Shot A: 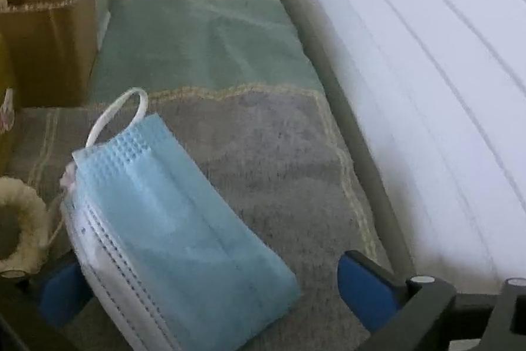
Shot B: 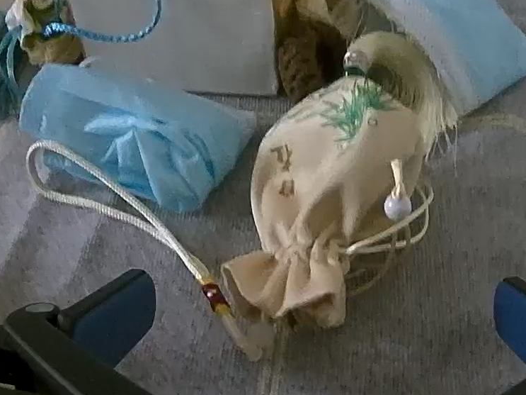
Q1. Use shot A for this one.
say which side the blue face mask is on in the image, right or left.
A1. left

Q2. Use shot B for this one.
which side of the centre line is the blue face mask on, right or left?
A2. left

